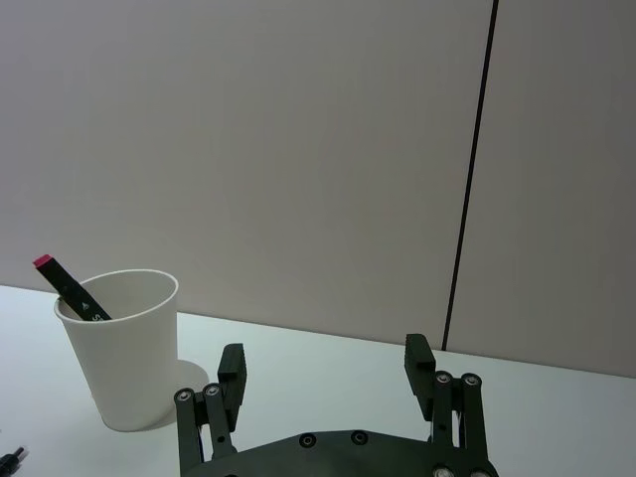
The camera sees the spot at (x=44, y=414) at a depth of 13.6 in.
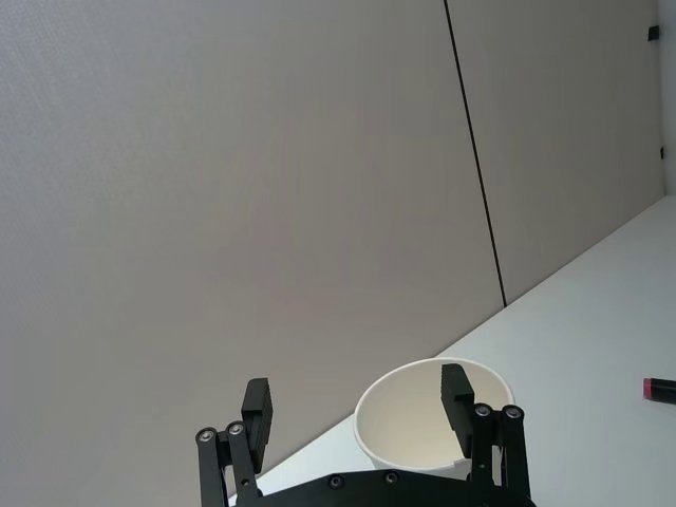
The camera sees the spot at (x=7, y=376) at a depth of 10.5 in.
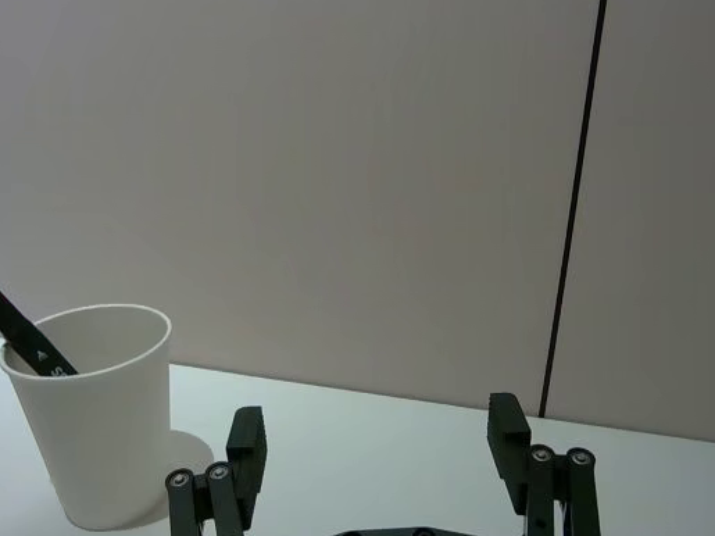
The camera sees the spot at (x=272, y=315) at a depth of 18.3 in.
